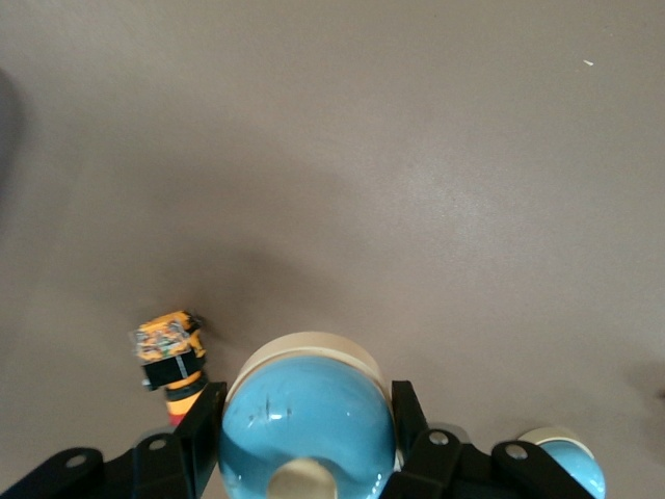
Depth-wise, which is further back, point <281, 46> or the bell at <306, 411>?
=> point <281, 46>
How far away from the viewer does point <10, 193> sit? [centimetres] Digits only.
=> 26.4
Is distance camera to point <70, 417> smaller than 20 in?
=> Yes
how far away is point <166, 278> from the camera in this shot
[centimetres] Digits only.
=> 27.6
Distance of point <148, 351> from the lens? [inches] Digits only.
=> 10.0
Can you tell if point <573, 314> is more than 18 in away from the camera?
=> No
